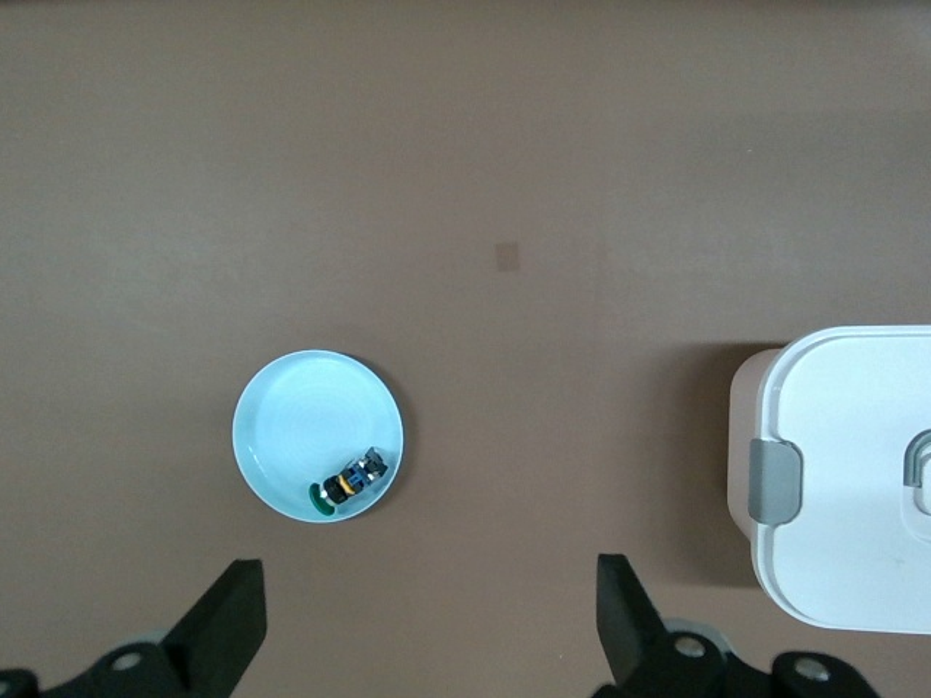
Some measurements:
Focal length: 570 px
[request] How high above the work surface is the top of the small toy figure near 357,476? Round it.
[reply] 0.04 m
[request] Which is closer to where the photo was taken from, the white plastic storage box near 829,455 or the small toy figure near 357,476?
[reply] the white plastic storage box
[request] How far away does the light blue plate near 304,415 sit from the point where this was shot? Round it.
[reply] 0.61 m
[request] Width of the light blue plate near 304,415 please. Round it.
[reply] 0.18 m
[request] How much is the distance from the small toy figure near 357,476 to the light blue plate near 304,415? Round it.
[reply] 0.09 m
